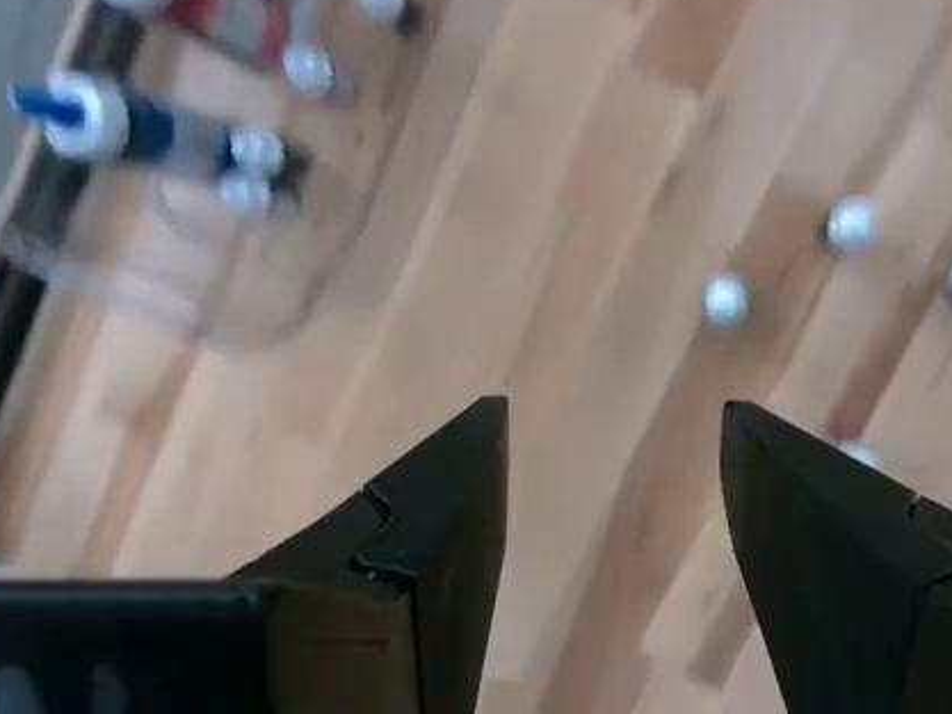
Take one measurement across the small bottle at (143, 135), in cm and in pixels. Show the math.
Real span ≈ 13.0 cm
Edge pixels: (9, 94), (300, 183)
Span in pixels = sqrt((300 - 9)^2 + (183 - 94)^2) = 304 px
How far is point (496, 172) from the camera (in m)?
0.35
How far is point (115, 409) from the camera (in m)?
0.39
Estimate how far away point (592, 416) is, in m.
0.35
